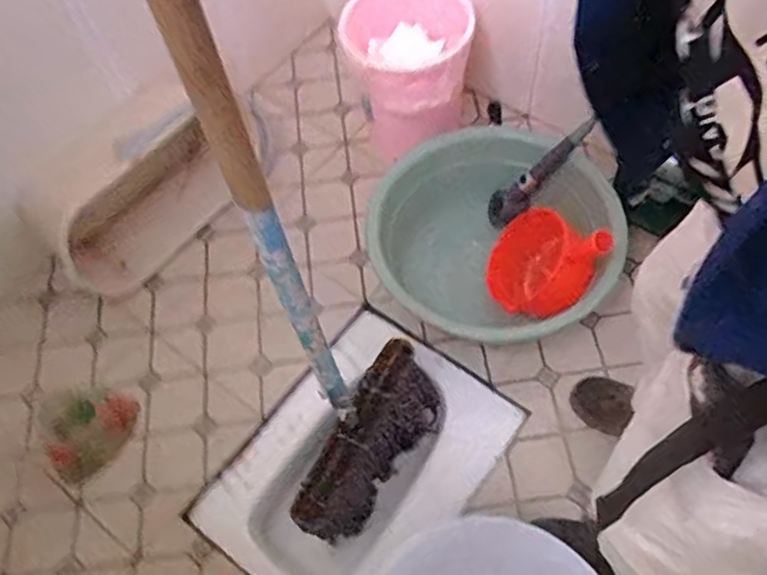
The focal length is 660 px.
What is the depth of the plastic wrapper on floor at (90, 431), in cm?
118.9
